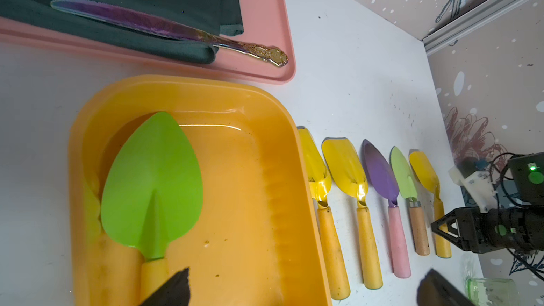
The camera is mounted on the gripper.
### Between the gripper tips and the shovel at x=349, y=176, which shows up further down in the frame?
In the frame, the gripper tips appear further down.

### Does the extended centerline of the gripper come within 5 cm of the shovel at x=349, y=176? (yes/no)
no

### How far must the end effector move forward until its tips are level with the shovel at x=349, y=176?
It's 212 mm.

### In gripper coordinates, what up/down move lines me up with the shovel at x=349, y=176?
It's 94 mm down.

